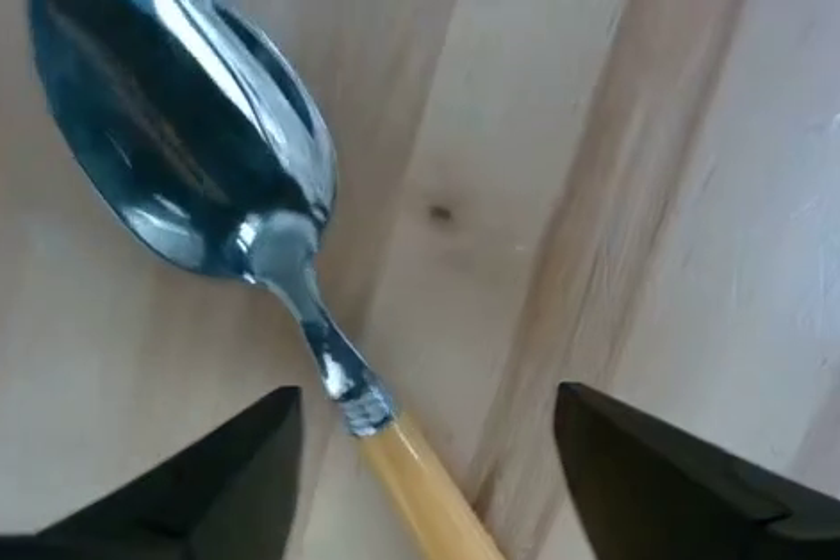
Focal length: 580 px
Q: Based on the wrist camera, what up or down move of the end effector aligns it with the orange-handled spoon at 271,284? Round it.
A: 2 cm up
Q: In this wrist-cam shot, is the orange-handled spoon at 271,284 right of the fingers? Write 1 for yes and 0 for no.
A: 0
